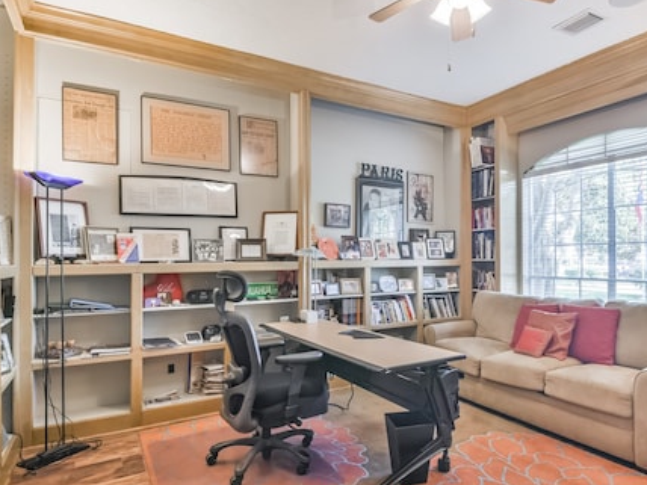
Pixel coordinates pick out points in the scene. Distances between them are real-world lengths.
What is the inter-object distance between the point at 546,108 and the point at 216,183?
3.07 metres

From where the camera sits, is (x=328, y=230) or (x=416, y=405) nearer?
(x=416, y=405)

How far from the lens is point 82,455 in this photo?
283cm

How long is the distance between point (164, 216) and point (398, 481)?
8.43ft

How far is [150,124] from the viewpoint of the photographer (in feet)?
11.8

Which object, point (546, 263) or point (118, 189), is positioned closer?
point (118, 189)

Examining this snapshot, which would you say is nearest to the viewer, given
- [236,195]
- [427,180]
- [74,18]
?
[74,18]

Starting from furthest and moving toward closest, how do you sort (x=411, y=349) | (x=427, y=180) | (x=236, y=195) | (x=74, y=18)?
1. (x=427, y=180)
2. (x=236, y=195)
3. (x=74, y=18)
4. (x=411, y=349)

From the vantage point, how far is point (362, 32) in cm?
328

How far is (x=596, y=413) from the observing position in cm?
255

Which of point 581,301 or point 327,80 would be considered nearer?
point 581,301

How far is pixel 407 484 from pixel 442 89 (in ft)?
11.7

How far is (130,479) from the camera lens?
2514 millimetres

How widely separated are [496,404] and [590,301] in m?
1.14

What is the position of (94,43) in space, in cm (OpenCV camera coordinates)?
(-155, -136, 329)

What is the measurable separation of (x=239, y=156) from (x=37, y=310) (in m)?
1.86

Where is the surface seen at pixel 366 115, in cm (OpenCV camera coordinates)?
(47, -131, 466)

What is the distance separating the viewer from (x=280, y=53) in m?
3.67

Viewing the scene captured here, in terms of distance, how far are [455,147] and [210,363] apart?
11.3ft

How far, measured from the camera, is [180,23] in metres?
3.26

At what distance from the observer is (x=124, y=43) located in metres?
3.36

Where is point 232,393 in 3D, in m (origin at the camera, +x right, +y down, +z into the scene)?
(-0.49, 0.83, 2.45)

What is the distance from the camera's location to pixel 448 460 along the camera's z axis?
242cm
